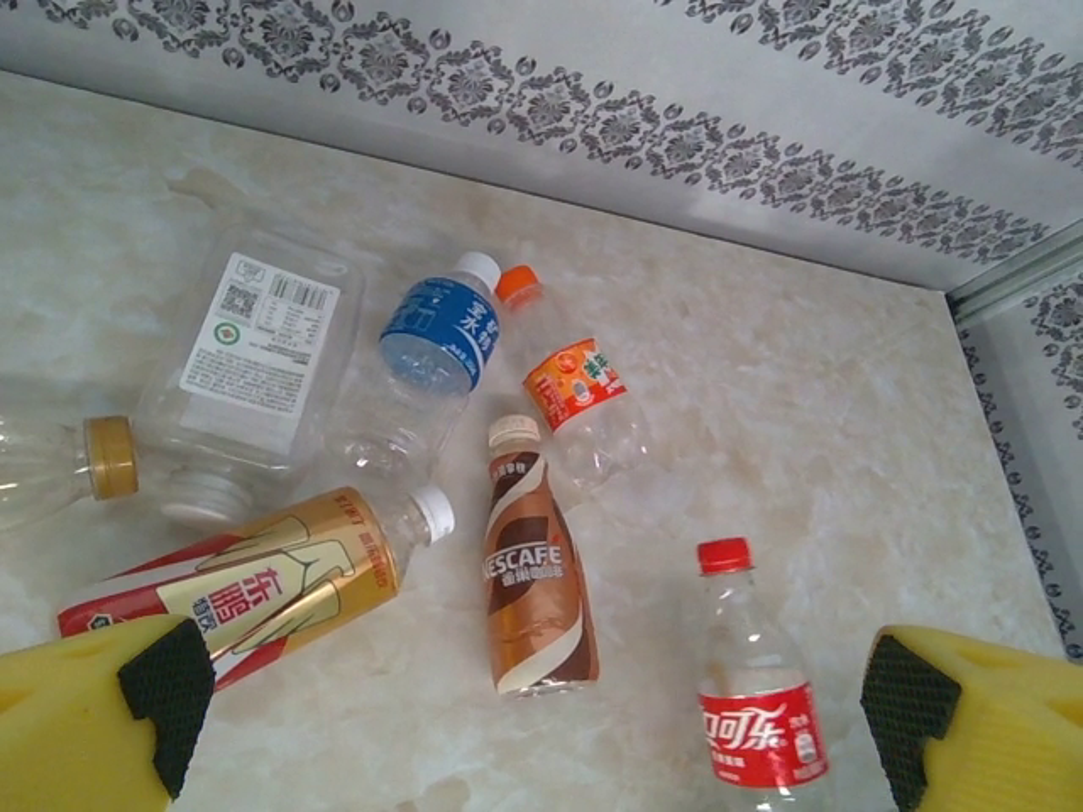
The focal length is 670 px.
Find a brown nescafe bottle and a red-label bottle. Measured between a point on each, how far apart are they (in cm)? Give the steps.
Brown nescafe bottle: pixel (535, 584), depth ≈ 35.8 cm
Red-label bottle: pixel (753, 719), depth ≈ 35.1 cm
Gap across the image ≈ 13.6 cm
Depth gap = 35.8 - 35.1 = 0.7 cm
Total distance = √(gap across the image² + depth gap²) = √(13.6² + 0.7²) = 13.6 cm
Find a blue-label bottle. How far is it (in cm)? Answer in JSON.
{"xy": [437, 330], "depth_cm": 38.5}
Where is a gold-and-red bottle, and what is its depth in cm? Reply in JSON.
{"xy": [256, 584], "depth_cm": 29.6}
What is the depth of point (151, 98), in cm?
44.0
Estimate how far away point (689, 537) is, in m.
0.48
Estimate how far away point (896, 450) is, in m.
0.60
